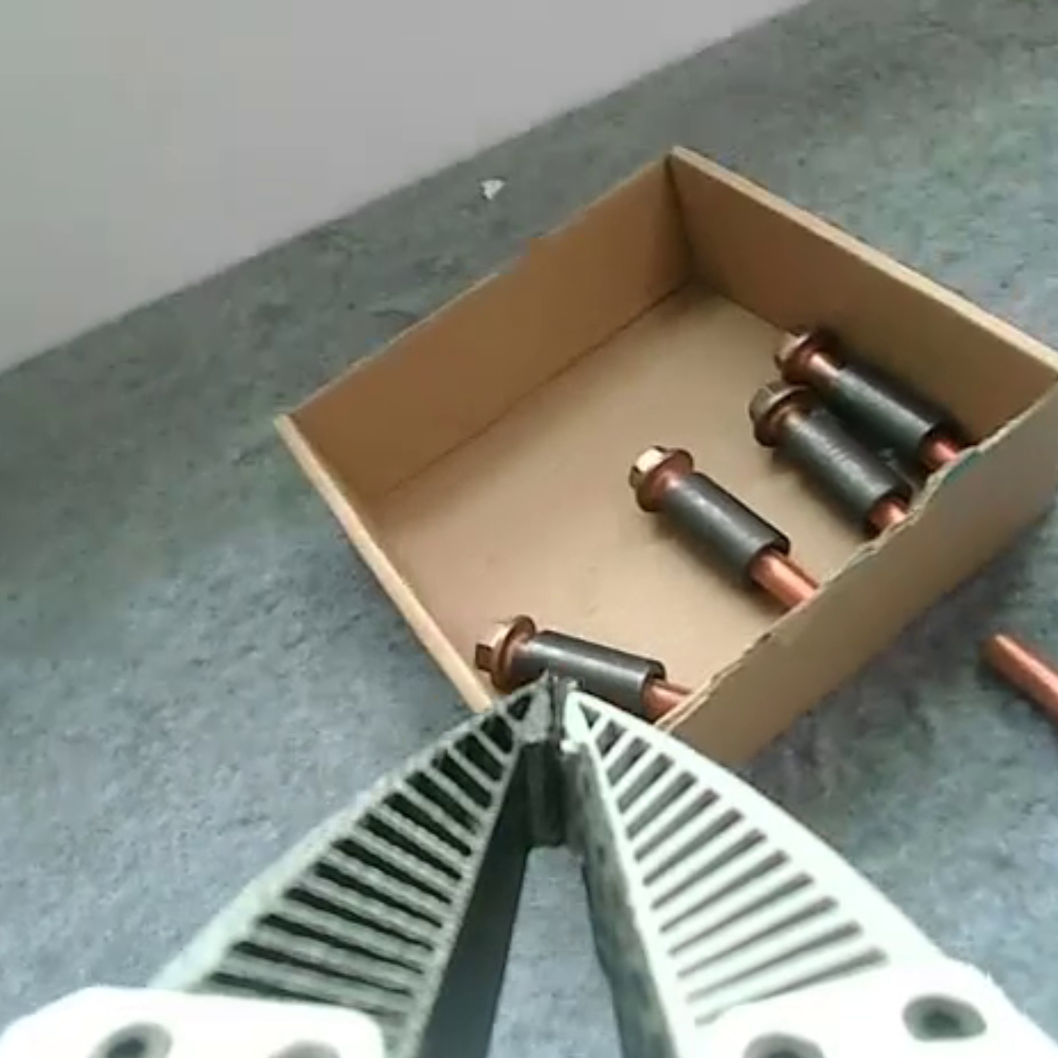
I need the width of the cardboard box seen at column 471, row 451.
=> roughly 15.2cm
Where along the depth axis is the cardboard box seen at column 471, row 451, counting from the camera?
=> Somewhere near 33.8cm.
